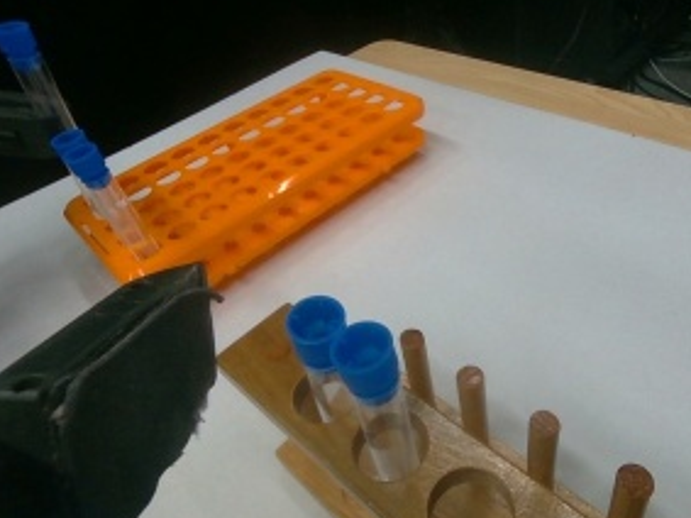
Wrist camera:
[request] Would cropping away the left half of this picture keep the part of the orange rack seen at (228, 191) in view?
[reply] No.
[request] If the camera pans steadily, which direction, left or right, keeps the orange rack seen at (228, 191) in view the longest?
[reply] Left.
